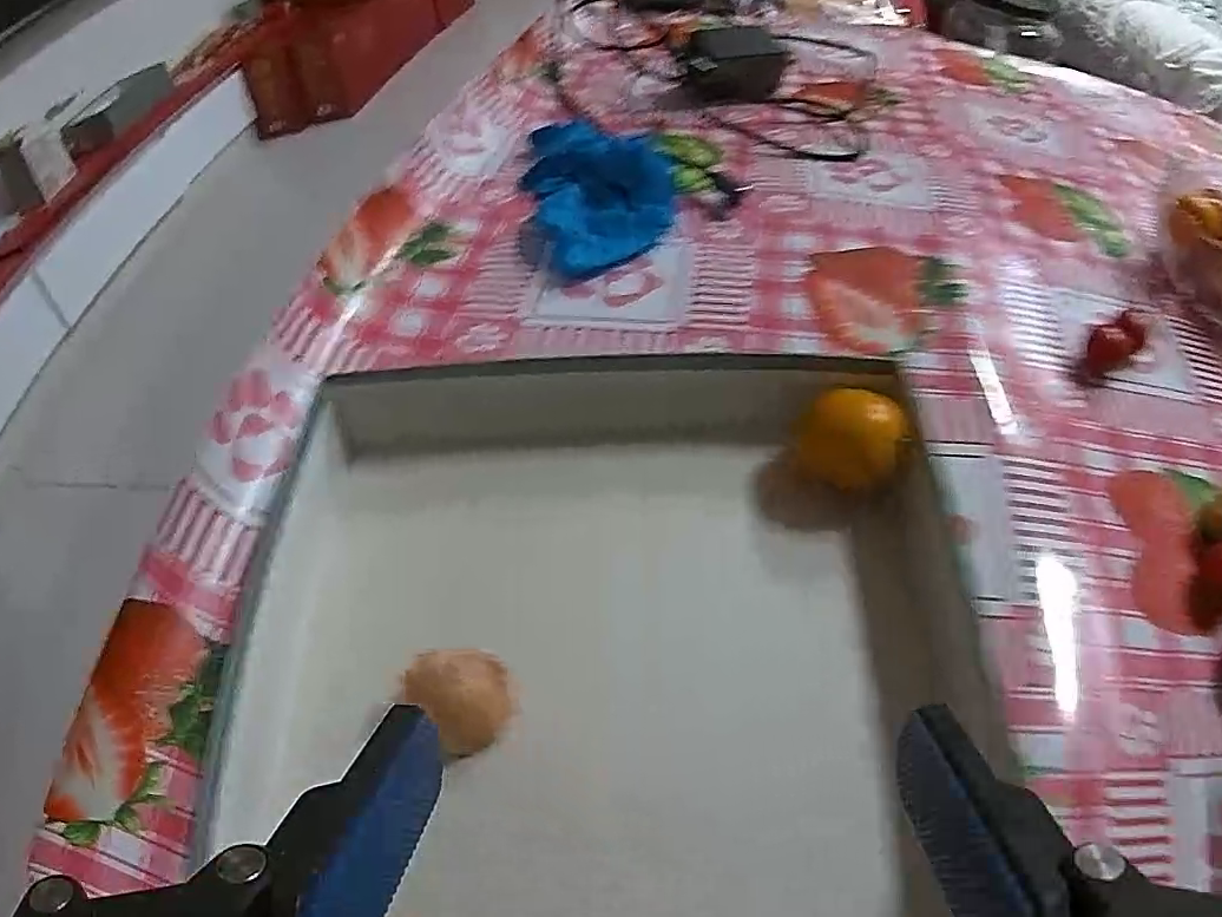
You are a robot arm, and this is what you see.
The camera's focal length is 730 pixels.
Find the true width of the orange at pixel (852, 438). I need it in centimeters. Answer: 3.3 centimeters
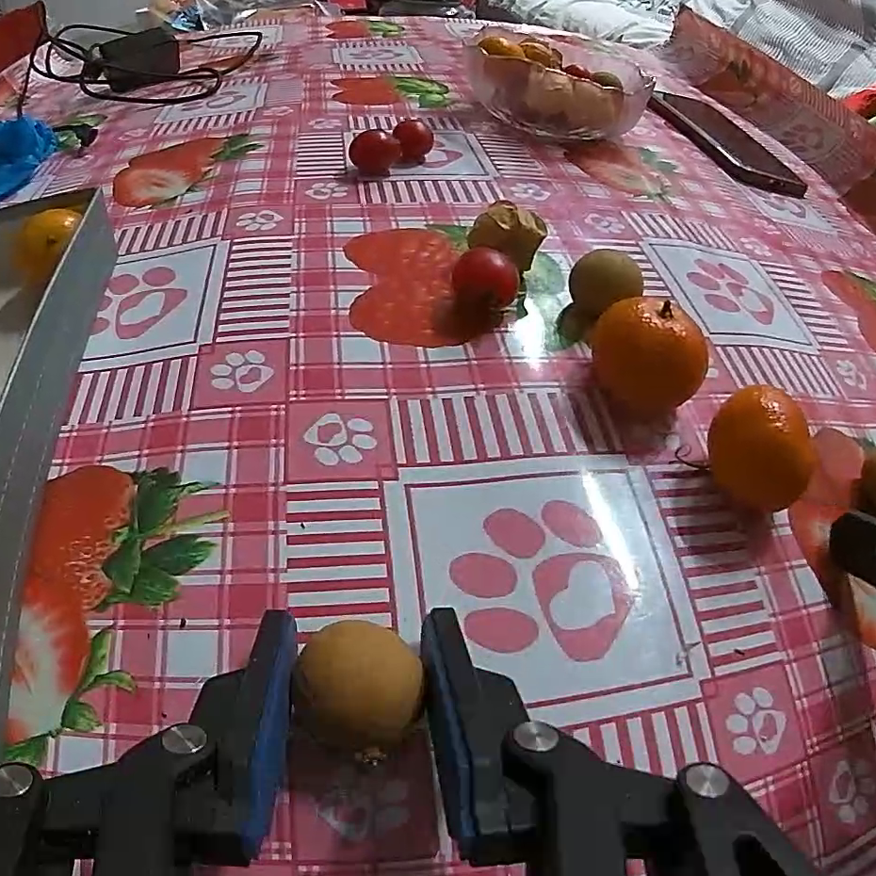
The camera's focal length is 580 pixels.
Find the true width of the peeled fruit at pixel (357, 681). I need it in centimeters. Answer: 2.4 centimeters
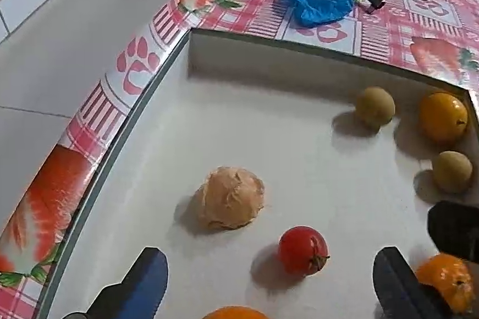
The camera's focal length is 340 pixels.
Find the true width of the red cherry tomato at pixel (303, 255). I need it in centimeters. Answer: 2.2 centimeters
